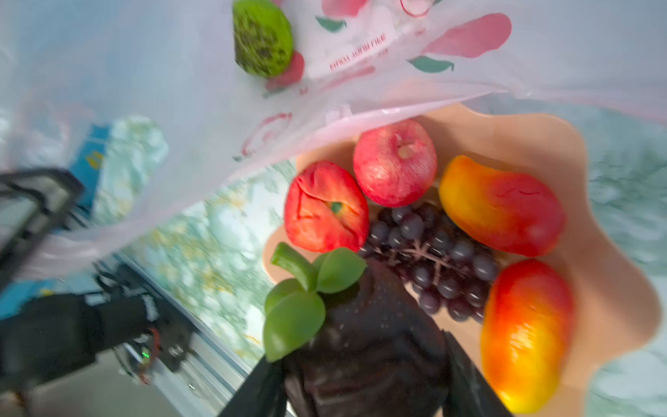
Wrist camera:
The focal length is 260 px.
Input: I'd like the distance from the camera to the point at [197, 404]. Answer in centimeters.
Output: about 37.7 cm
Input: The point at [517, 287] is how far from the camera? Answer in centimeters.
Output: about 14.3 cm
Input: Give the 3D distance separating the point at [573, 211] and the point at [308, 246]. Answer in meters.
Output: about 0.165 m
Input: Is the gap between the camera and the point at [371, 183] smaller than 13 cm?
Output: no
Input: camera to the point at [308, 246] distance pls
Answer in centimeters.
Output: about 18.0 cm
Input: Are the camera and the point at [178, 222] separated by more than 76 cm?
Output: no
